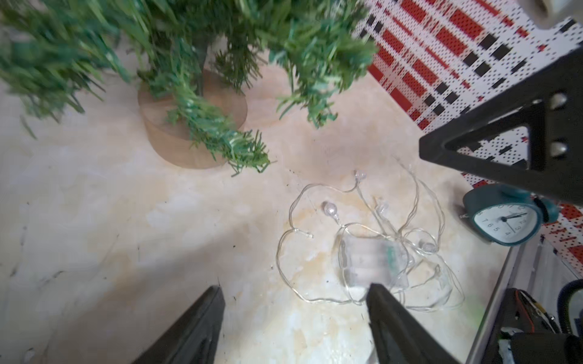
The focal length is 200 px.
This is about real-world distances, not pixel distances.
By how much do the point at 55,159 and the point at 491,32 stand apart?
2.246 feet

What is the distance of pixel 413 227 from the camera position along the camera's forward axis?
1.015ft

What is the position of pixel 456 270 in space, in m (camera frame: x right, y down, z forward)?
(0.235, 0.124, 0.297)

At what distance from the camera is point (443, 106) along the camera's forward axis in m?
0.49

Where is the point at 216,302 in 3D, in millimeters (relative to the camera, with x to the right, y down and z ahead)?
(-38, 56, 100)

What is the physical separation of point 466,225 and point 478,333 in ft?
0.53

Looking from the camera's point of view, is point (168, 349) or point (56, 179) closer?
point (168, 349)

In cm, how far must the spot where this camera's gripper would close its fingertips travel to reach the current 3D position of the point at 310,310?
13.3

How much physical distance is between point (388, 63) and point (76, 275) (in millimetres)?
686

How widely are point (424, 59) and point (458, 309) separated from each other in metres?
0.49

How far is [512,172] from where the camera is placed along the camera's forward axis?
0.363ft

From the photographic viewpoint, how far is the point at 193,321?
0.248ft

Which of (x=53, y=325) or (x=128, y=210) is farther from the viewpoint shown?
(x=128, y=210)

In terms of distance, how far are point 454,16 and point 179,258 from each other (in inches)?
24.88

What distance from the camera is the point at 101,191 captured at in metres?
0.20

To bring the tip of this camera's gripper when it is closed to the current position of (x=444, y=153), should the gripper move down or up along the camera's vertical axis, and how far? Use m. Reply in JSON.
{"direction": "up", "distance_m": 0.067}

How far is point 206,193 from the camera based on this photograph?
22.9 cm

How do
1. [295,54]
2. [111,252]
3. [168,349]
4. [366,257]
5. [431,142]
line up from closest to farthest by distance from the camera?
[168,349]
[295,54]
[431,142]
[111,252]
[366,257]

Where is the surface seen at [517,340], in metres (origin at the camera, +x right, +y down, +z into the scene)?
(0.256, 0.173, 0.234)

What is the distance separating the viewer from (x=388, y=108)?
46.5 cm

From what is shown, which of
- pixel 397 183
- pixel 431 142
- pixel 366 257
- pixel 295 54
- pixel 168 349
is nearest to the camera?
pixel 168 349

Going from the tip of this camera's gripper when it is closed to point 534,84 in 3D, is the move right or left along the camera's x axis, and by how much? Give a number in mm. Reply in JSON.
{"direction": "right", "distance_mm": 122}

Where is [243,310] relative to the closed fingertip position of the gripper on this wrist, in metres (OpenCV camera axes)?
(-0.047, 0.061, 0.092)

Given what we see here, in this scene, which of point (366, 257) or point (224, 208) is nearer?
point (224, 208)

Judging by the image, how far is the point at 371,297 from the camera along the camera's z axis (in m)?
0.09

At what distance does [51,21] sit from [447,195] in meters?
0.49

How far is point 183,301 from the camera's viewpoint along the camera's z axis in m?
0.18
